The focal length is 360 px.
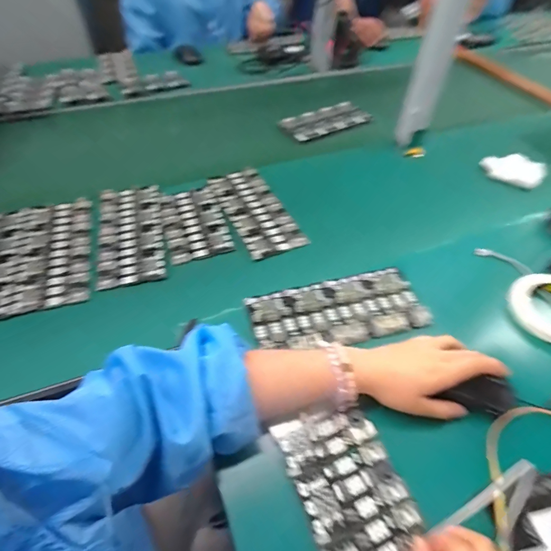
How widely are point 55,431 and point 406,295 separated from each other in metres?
0.420

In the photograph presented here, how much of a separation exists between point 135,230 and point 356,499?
1.620 feet

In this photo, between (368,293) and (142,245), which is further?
(142,245)

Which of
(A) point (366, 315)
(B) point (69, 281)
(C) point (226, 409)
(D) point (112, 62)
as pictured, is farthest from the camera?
(D) point (112, 62)

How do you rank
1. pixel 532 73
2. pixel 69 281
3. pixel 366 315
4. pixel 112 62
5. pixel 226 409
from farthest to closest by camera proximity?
pixel 532 73
pixel 112 62
pixel 69 281
pixel 366 315
pixel 226 409

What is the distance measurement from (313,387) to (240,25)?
1.349m

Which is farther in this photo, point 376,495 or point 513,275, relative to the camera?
point 513,275

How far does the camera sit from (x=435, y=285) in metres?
0.569

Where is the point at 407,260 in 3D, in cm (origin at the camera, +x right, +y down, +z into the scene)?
(20.8, -2.3, 57.1)

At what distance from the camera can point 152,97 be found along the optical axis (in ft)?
3.040

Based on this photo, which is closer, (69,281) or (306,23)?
(69,281)

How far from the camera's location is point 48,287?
519mm

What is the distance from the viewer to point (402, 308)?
48.0 centimetres

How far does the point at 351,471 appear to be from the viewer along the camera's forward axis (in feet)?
1.153

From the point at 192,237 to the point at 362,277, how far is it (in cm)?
27.9

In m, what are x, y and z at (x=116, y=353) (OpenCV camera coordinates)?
(-0.158, 0.078, 0.360)

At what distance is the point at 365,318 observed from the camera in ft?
1.537

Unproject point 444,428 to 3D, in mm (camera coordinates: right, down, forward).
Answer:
(179, 162, 381)

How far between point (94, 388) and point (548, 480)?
421 millimetres

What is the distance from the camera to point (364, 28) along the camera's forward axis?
44.35 inches

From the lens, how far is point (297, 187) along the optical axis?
0.766 meters

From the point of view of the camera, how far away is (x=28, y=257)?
0.552 meters

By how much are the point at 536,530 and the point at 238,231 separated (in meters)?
0.502
